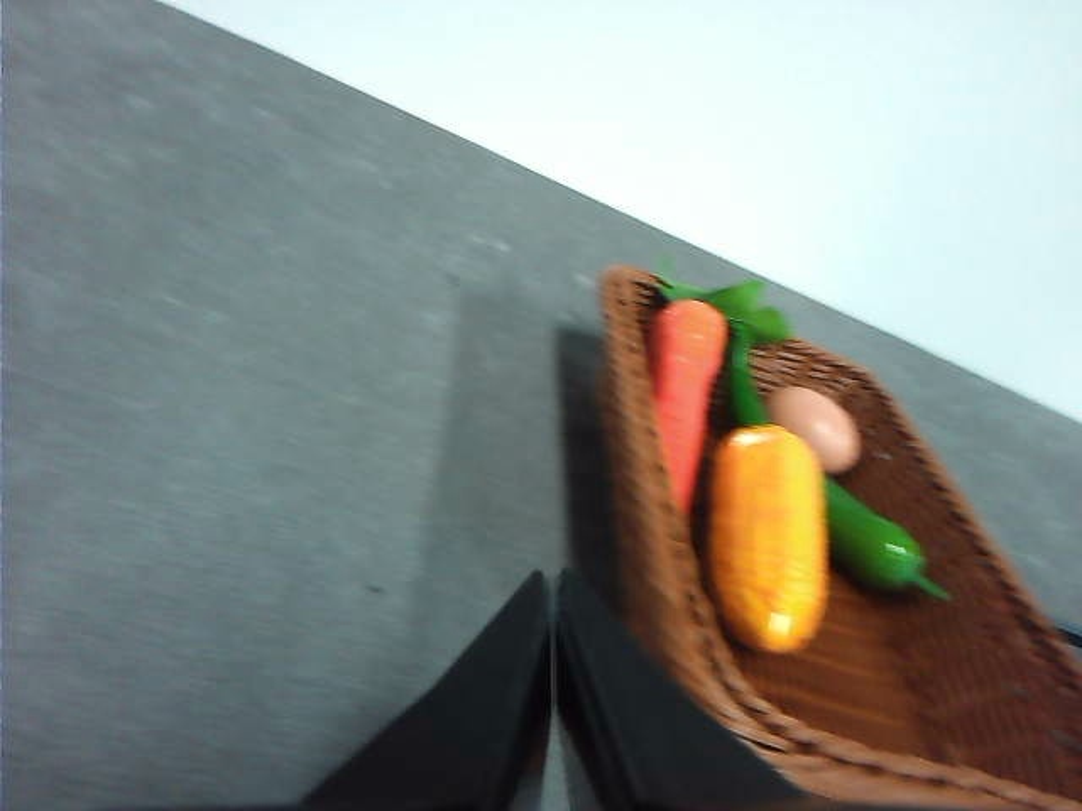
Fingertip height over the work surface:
13cm
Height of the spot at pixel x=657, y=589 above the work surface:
6cm
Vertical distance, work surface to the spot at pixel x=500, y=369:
0cm
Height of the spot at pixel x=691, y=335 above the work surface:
7cm
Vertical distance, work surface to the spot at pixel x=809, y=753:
7cm
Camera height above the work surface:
21cm
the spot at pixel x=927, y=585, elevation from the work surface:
4cm
